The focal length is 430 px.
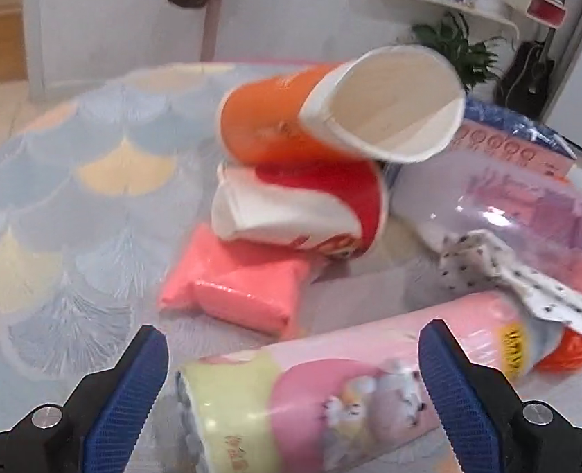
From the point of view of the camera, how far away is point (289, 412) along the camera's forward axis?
0.369 feet

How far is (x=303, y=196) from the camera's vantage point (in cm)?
17.0

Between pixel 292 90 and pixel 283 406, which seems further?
pixel 292 90

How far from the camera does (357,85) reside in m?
0.15

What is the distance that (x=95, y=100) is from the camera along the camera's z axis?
0.894 ft

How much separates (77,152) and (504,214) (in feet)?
0.80

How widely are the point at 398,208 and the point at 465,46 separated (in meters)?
1.99

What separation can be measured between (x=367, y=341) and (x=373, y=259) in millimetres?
98

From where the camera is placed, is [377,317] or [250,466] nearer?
[250,466]

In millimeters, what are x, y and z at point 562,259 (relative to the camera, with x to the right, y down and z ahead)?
(129, 12, 174)

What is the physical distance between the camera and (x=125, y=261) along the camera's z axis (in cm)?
19.4

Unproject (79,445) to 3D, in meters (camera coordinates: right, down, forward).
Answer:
(-0.040, 0.039, 0.066)

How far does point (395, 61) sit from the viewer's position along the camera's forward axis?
15.7cm

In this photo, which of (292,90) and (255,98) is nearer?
(292,90)

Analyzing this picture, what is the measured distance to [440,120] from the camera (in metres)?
0.19

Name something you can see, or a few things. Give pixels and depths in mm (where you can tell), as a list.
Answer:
- orange cup (343, 109): 147 mm
- pink packet (242, 282): 173 mm
- orange bag (578, 345): 191 mm
- round table (17, 262): 177 mm
- red-and-white cup (301, 210): 166 mm
- clear bottle (537, 224)

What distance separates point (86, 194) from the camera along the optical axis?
215 mm

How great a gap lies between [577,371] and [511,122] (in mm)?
168
